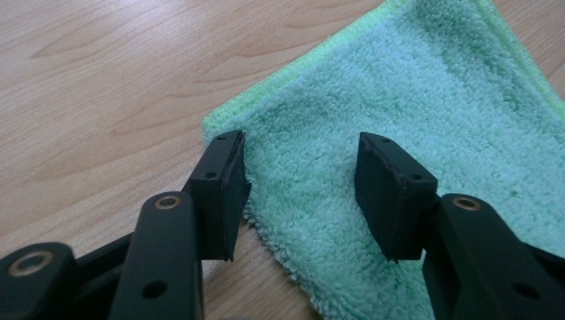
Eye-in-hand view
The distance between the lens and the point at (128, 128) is 11.7 cm.
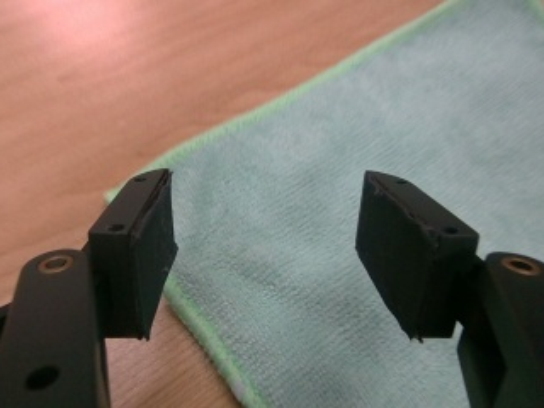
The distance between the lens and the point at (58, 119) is 15.0 cm.
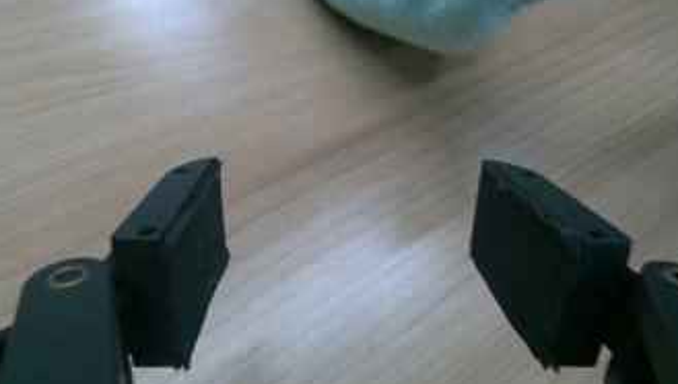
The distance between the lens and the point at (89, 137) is 18.6 cm.
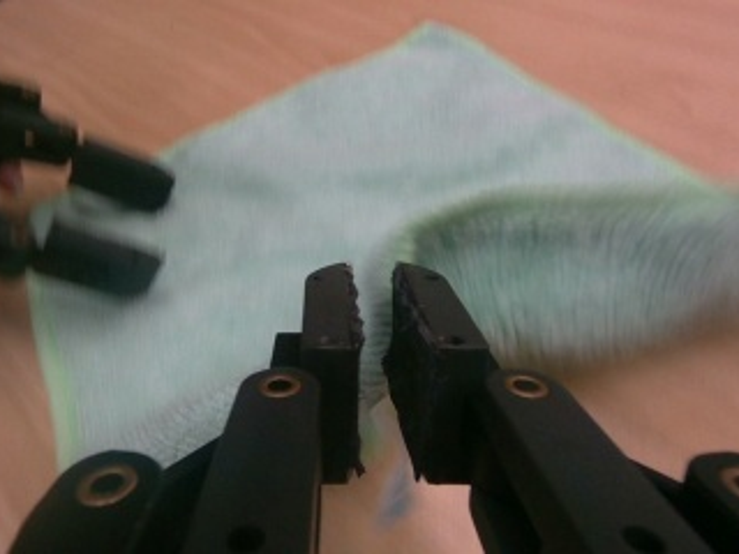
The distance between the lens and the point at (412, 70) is 26.6 cm.
